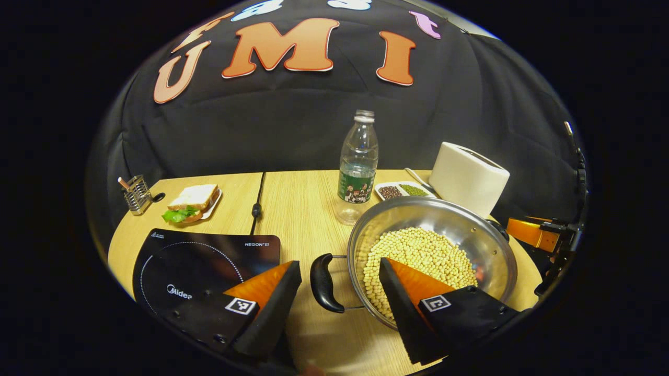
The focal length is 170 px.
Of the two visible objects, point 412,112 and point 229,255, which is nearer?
point 229,255

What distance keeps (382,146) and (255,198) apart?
1.454 ft

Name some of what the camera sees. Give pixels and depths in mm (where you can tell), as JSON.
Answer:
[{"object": "wire holder", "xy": [136, 195]}, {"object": "wooden table", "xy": [303, 209], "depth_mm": 343}, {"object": "induction cooktop", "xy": [199, 260]}]

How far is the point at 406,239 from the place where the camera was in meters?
0.25

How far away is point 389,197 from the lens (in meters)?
0.37

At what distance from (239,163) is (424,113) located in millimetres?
695

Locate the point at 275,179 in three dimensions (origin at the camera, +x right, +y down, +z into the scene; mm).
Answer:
(-163, -30, 449)

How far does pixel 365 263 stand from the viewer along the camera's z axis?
8.20 inches

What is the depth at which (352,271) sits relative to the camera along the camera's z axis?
0.14 metres

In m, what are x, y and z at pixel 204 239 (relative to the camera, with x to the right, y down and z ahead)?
(-0.185, 0.082, 0.176)

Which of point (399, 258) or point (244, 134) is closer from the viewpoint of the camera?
point (399, 258)

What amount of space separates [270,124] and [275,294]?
0.50m

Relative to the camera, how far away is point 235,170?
517 millimetres

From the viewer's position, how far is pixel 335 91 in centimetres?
41.9

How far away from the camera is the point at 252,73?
1.099 feet

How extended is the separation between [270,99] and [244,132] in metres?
0.14

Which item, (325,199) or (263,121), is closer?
(325,199)

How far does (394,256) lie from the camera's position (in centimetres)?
22.3
